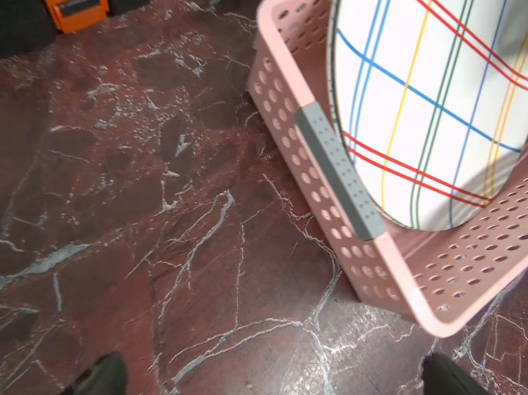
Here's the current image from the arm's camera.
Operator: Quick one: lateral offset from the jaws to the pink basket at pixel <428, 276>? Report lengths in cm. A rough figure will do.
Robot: 11 centimetres right
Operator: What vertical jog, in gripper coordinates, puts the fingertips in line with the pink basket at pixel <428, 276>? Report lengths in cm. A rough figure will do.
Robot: 7 centimetres down
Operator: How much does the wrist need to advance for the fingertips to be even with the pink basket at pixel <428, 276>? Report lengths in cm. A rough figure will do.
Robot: Approx. 12 centimetres
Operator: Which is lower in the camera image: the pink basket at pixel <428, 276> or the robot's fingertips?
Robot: The robot's fingertips
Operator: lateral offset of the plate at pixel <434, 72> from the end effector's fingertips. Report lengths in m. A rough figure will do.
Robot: 0.13 metres right
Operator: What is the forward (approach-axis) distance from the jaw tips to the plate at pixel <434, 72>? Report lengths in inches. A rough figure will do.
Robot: Approx. 8 inches
